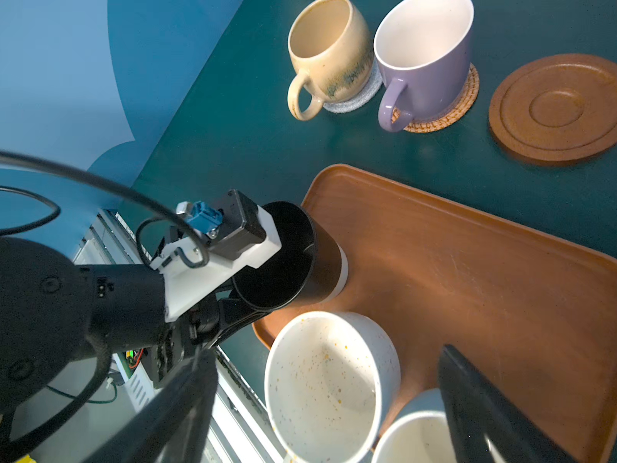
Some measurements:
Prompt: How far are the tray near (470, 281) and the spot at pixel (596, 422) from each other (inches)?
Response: 4.4 inches.

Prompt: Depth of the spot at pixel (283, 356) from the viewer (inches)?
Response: 8.5 inches.

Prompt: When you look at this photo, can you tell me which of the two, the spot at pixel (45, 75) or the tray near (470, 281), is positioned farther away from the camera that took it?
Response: The spot at pixel (45, 75).

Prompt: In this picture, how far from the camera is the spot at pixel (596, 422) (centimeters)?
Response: 17.8 centimeters.

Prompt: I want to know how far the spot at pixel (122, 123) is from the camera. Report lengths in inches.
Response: 21.4 inches.

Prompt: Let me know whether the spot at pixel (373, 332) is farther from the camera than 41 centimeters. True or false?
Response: False.

